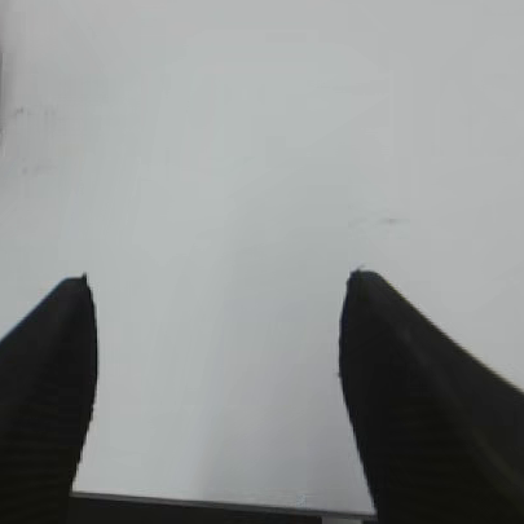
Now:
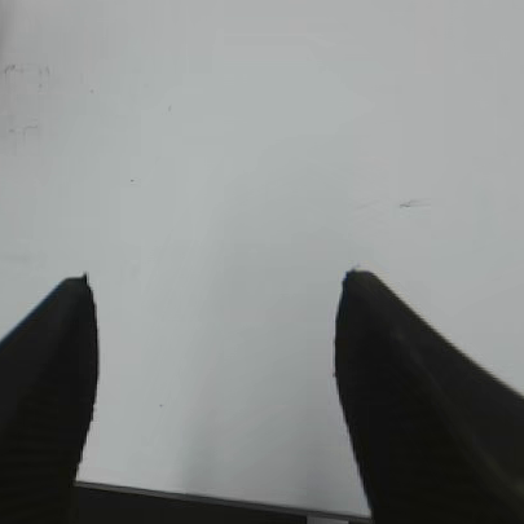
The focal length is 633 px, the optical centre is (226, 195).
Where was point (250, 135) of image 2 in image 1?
[247, 160]
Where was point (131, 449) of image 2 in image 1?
[152, 463]
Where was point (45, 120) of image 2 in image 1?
[55, 158]
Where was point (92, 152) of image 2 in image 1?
[100, 185]
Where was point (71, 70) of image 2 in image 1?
[76, 109]
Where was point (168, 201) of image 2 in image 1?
[174, 228]
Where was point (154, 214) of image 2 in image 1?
[161, 241]
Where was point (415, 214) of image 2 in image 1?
[405, 227]
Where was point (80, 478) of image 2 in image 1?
[107, 492]
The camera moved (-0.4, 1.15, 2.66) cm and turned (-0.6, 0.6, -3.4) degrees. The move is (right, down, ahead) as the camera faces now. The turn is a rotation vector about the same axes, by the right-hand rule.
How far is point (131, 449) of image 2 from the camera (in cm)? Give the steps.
Match in image 1: (152, 463)
Lens distortion: small
Without the rotation = (152, 463) rotated by (0.6, -0.6, 3.4) degrees = (130, 451)
Parallax in y = 451 - 449 = 2 px, too small to triangulate
Estimated depth ≈ 30.1 cm
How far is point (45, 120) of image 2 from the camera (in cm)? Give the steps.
Match in image 1: (55, 158)
Lens distortion: small
Without the rotation = (55, 158) rotated by (0.6, -0.6, 3.4) degrees = (50, 141)
Parallax in y = 141 - 120 = 21 px
Pixels from centre = 141 - 195 = -54 px
Depth = (focal length × move down - pixels from centre × move ahead) / parallax = (633 × 1.15 - (-54) × 2.66) / 21 = (727.95 - (-143.64)) / 21 = 871.59 / 21 = 41.5 cm
